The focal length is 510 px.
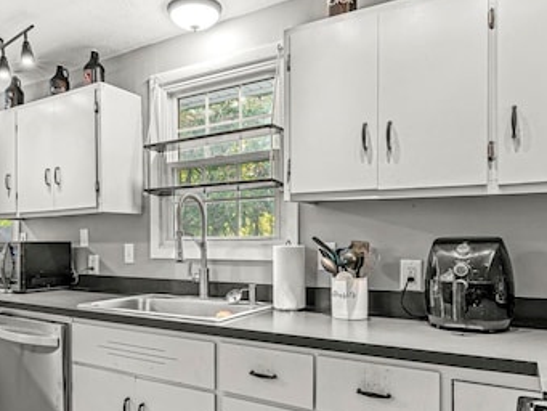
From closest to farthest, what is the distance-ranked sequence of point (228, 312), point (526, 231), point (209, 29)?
point (526, 231)
point (228, 312)
point (209, 29)

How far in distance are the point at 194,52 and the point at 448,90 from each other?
4.97ft

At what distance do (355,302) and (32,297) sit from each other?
1772 millimetres

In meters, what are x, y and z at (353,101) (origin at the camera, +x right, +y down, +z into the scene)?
(0.30, -0.40, 2.10)

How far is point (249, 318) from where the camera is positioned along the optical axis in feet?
6.76

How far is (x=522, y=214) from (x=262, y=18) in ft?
5.06

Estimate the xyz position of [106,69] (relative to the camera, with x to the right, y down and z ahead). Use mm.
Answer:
(-1066, -856, 3256)

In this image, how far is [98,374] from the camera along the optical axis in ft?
7.20

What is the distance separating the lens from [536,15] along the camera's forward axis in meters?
1.82

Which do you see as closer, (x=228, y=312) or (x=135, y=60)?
(x=228, y=312)

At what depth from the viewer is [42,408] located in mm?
2364

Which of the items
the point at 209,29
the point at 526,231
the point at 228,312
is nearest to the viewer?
the point at 526,231

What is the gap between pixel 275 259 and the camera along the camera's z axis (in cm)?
234

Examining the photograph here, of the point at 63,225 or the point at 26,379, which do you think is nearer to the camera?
the point at 26,379

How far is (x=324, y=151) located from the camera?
2.15 m

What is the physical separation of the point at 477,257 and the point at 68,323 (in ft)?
5.85

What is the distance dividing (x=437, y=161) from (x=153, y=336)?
129 cm

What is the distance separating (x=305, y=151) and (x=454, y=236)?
0.69m

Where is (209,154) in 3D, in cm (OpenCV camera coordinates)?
(-36, -27, 285)

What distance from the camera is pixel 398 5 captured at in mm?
2041

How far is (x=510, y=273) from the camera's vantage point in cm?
188

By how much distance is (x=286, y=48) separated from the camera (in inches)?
89.1

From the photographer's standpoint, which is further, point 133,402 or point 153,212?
point 153,212
